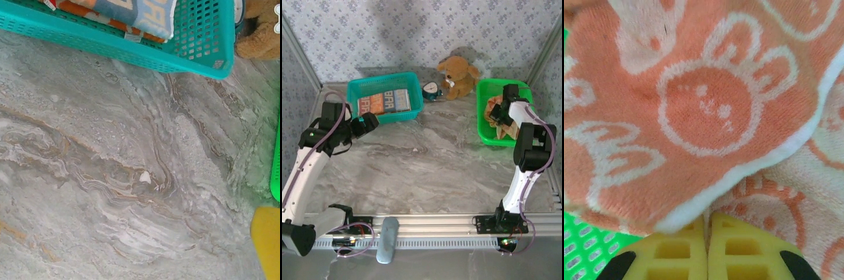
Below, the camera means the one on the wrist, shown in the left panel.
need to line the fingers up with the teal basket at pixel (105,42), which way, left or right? left
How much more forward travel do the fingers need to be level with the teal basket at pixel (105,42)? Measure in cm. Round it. 20
